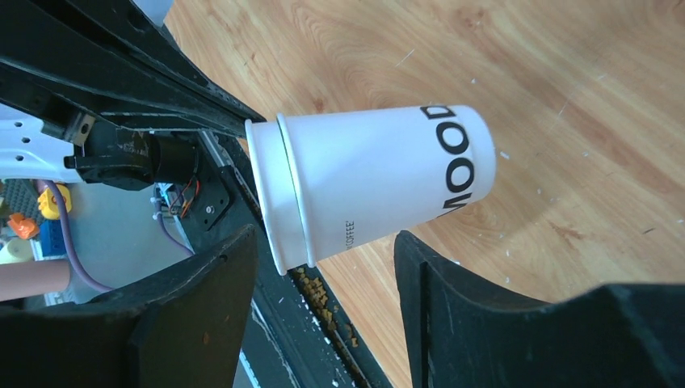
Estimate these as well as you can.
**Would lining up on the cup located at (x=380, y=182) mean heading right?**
Yes.

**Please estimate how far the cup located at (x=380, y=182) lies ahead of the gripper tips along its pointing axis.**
Around 29 mm.

